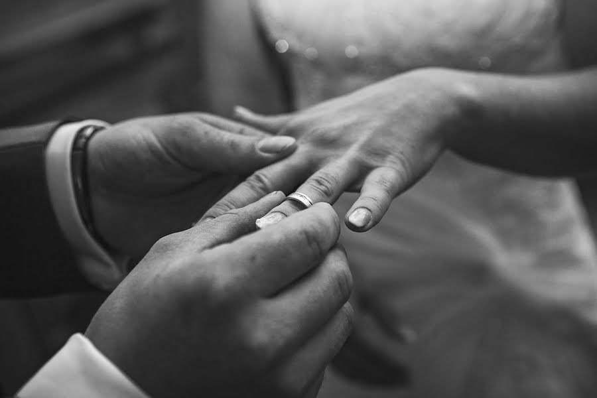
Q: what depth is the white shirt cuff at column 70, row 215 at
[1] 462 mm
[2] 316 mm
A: 1
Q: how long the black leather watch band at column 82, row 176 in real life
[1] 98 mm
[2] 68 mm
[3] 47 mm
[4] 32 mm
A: 2
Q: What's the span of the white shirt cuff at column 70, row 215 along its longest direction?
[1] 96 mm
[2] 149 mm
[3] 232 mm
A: 1
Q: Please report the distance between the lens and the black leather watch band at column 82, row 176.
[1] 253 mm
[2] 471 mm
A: 2
